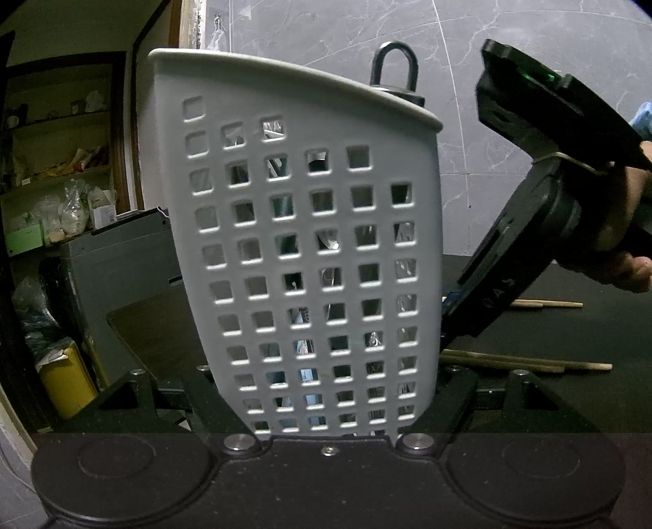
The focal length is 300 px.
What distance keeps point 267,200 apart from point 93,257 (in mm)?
1070

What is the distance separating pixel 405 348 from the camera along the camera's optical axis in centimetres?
8.6

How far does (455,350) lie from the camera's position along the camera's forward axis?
21.5cm

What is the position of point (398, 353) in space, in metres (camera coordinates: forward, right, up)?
(0.087, 0.021, -0.022)

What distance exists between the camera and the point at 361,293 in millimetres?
81

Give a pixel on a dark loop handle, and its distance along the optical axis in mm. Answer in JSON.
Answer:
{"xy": [393, 65], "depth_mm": 450}

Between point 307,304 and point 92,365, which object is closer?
point 307,304

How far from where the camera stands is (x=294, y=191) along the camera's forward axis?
2.84 inches

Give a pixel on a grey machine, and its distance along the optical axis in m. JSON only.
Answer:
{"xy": [122, 265], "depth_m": 0.896}

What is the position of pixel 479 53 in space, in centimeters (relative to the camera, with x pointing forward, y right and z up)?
(35.0, 25.3, 38.1)

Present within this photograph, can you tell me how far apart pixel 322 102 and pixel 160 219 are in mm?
1160

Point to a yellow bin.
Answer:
(69,387)

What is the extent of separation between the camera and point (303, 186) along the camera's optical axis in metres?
0.072

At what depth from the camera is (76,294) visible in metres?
0.782

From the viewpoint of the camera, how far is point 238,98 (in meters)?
0.062

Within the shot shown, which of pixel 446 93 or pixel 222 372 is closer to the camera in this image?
pixel 222 372

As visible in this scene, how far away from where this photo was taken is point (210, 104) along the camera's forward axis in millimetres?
62

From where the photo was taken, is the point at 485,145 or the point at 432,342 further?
the point at 485,145

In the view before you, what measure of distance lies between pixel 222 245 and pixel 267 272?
0.014 meters

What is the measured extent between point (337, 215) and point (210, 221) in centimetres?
3.3

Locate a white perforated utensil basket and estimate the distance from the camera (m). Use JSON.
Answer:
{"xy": [302, 228], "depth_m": 0.075}
